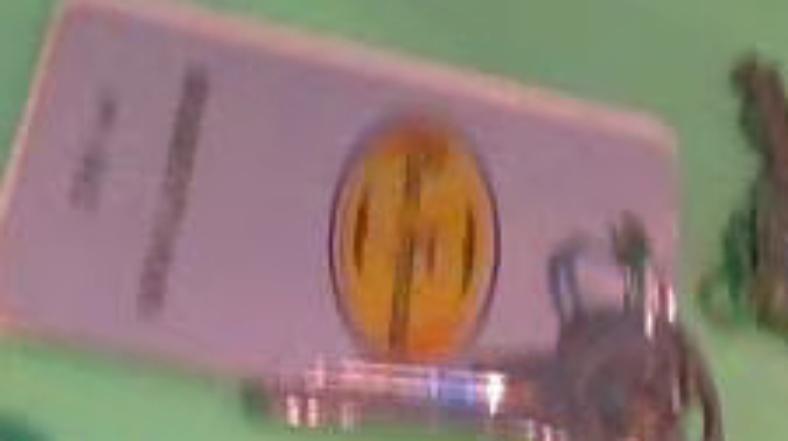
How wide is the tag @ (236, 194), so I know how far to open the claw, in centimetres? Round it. Maybe 7 centimetres.
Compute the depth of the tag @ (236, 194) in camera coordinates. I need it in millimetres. It's about 182 millimetres away.
